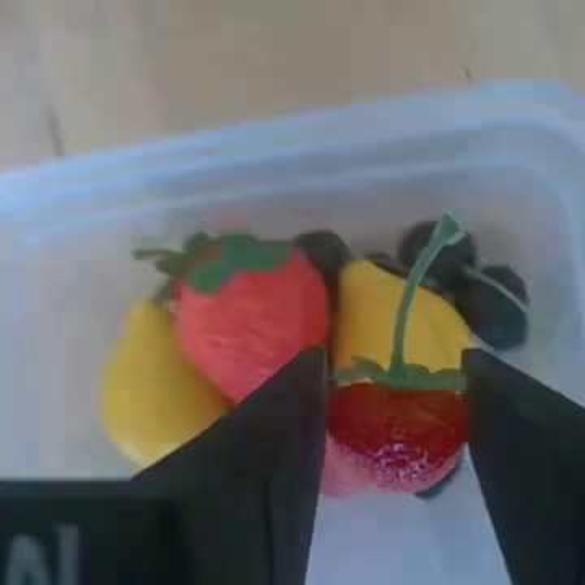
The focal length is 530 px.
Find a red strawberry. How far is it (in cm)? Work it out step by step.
Position in the image: (395, 428)
Edges: (390, 491), (401, 390)
Span in the image = sqrt((401 - 390)^2 + (491 - 390)^2) = 102 px
Actual span: about 2.0 cm
Depth = focal length * actual span / span in the image = 530 * 2.0 / 102 = 10.4 cm
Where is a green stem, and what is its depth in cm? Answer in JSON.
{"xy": [446, 228], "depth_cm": 17.5}
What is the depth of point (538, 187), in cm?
17.8
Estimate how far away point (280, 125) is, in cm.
19.7
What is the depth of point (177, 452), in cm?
6.4
